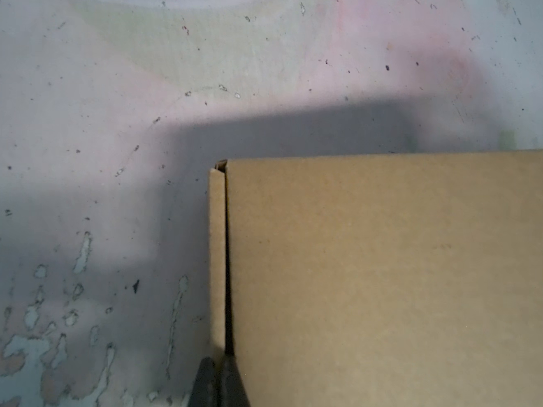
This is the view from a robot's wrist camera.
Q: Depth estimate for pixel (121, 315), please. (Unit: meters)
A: The distance between the lens and pixel (121, 315) is 0.108 meters.
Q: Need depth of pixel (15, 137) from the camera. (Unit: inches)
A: The range from the camera to pixel (15, 137) is 3.8 inches.
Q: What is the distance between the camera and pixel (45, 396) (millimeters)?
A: The depth of pixel (45, 396) is 90 millimeters.
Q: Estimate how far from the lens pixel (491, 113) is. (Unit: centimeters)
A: Pixel (491, 113) lies at roughly 32.2 centimeters from the camera.
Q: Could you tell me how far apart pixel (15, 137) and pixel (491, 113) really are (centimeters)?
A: The Euclidean distance from pixel (15, 137) to pixel (491, 113) measures 38.9 centimeters.
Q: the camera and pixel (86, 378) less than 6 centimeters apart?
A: no
